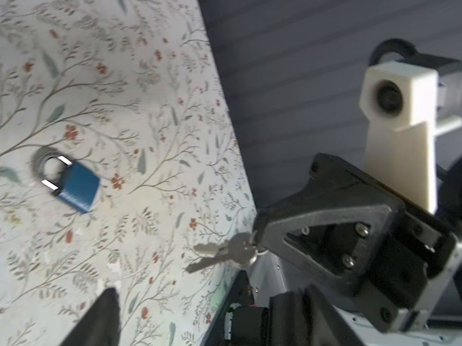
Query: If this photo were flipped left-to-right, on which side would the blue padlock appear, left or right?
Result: right
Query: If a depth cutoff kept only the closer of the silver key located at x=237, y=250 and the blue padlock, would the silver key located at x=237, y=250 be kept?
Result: yes
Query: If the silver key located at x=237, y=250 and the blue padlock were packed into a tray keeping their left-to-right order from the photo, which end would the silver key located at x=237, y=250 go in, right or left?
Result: right
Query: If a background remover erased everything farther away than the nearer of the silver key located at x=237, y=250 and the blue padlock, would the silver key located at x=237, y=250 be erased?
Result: no
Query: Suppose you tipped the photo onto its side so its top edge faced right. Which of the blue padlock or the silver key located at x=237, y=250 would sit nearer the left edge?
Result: the silver key
